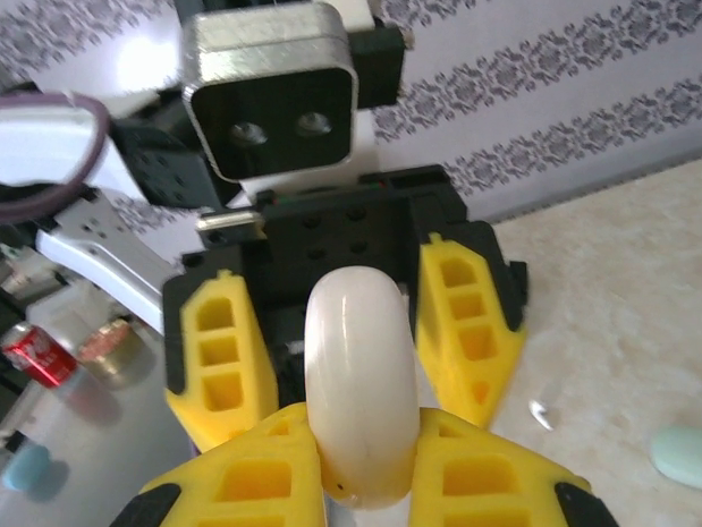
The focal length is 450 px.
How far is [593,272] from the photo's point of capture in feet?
1.822

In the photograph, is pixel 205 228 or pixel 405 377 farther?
pixel 205 228

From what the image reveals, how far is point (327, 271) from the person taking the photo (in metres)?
0.172

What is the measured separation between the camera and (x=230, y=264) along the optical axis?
0.146 m

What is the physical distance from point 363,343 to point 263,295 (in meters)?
0.095

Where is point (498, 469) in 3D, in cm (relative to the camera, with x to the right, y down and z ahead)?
(2.2, 3.1, 6.7)

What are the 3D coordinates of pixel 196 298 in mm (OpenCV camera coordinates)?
(-48, 11, 139)

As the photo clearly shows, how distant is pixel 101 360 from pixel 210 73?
0.782 meters

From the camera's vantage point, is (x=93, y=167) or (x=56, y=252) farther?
(x=56, y=252)

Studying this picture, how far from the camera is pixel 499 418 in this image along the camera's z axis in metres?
0.449

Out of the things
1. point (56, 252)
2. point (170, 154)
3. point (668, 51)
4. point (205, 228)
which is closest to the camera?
point (205, 228)

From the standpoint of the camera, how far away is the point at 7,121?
31.2 centimetres

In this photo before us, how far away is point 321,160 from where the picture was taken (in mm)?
138

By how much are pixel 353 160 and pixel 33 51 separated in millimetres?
657

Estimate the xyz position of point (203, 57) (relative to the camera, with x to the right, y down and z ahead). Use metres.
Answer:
(-0.034, -0.048, 0.103)

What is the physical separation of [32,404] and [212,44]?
0.911 meters

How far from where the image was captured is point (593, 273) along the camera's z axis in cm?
55.4

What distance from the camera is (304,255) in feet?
0.551

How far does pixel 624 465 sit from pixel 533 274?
0.873 feet

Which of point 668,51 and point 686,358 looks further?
point 668,51

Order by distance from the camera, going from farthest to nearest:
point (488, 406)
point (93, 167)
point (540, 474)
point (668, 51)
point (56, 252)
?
point (668, 51), point (56, 252), point (93, 167), point (488, 406), point (540, 474)

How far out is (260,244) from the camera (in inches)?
6.50

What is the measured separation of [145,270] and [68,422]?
453 mm
